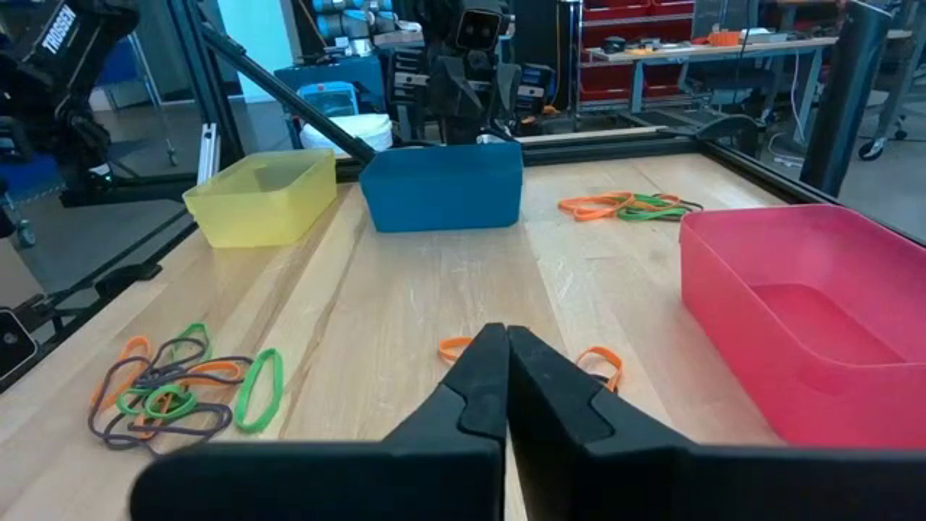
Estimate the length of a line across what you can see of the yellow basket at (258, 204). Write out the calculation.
Real span ≈ 18.1 cm
Endpoints: (187, 204), (334, 195)
Span in the image = √((334 - 187)² + (204 - 195)²) = 147 px
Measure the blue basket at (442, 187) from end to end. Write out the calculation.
Real span ≈ 17.3 cm
Endpoints: (364, 193), (521, 183)
Span in the image = √((521 - 364)² + (193 - 183)²) = 157 px
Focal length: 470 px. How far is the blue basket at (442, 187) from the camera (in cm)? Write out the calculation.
Distance = focal length · real span / span in the image = 470 · 17.3 / 157 = 51.8 cm
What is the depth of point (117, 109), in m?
4.01
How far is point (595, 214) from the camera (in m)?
0.53
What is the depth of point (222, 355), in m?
0.36
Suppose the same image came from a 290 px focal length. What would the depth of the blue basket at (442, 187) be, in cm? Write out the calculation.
Distance = focal length · real span / span in the image = 290 · 17.3 / 157 = 32.0 cm
